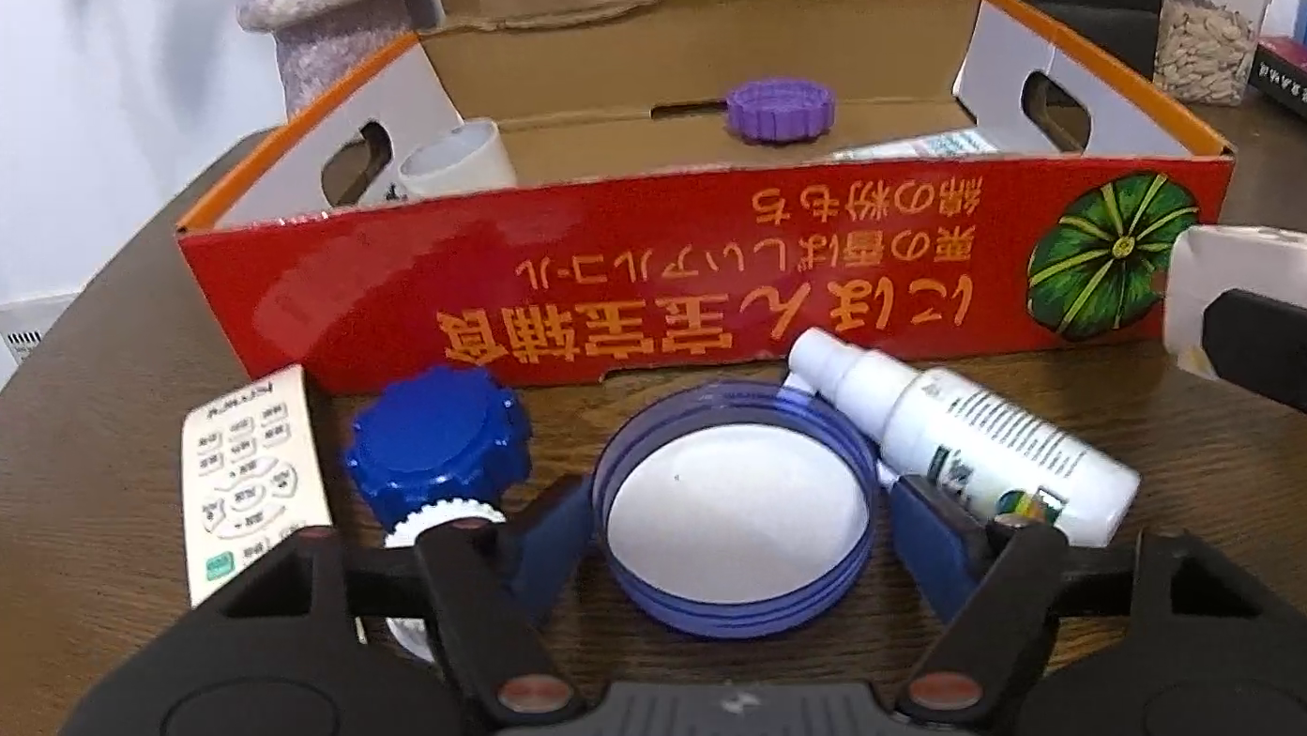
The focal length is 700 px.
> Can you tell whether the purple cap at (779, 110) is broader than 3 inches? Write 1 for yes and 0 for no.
0
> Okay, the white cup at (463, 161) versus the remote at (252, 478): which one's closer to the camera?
Of the white cup at (463, 161) and the remote at (252, 478), the lower depth value goes to the remote.
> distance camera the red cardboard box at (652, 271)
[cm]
Looking through the camera, the red cardboard box at (652, 271) is about 18.3 centimetres away.
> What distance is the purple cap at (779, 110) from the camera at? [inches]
Seen from the camera, the purple cap at (779, 110) lies at a depth of 12.9 inches.
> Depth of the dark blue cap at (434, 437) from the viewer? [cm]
In this image, the depth of the dark blue cap at (434, 437) is roughly 17.2 centimetres.
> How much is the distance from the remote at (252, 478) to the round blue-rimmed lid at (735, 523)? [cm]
From the remote at (252, 478) to the round blue-rimmed lid at (735, 523) it is 13.5 centimetres.
